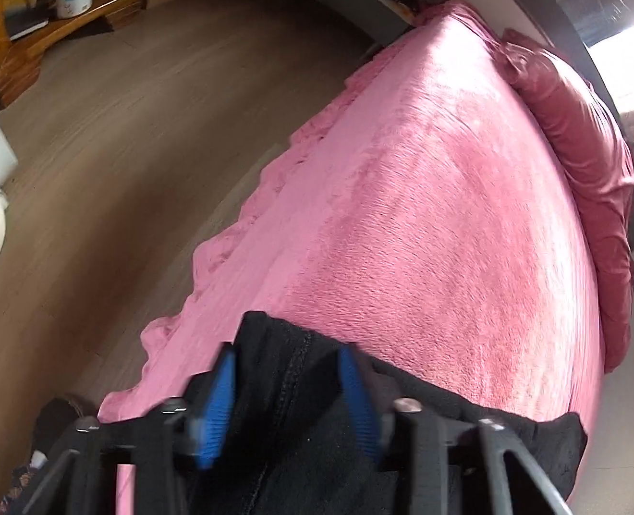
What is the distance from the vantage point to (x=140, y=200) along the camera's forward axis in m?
0.500

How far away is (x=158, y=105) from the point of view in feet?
1.821

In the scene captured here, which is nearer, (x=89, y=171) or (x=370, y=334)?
(x=370, y=334)

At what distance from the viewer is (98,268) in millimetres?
433

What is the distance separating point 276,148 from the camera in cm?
68.8

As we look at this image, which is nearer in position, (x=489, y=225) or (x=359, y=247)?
(x=359, y=247)

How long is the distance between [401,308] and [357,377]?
0.075 m

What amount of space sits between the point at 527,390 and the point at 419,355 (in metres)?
0.174

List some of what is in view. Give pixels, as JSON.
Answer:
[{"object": "red duvet", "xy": [583, 141]}, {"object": "wooden shelf", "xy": [69, 16]}]

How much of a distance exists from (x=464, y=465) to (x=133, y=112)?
2.477 ft

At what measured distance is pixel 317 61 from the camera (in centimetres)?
86.7

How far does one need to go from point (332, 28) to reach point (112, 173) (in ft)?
3.536

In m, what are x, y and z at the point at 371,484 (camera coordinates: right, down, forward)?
(0.028, 0.105, 0.107)

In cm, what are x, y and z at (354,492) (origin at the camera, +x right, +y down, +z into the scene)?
(2.0, 10.7, 10.4)

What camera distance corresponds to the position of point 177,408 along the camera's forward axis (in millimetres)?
67

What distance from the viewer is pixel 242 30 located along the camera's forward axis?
0.746 m

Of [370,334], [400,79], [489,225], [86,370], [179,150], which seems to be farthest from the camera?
[179,150]

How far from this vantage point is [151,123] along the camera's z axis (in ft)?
1.770
